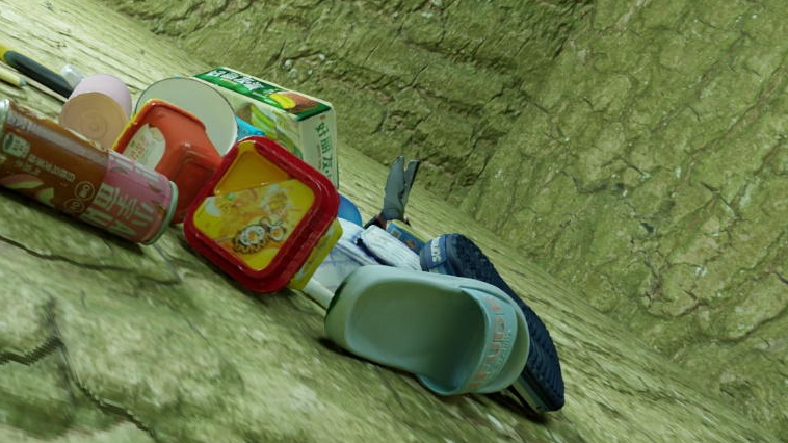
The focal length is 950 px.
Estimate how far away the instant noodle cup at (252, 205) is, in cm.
85.2
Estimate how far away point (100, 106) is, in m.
0.946
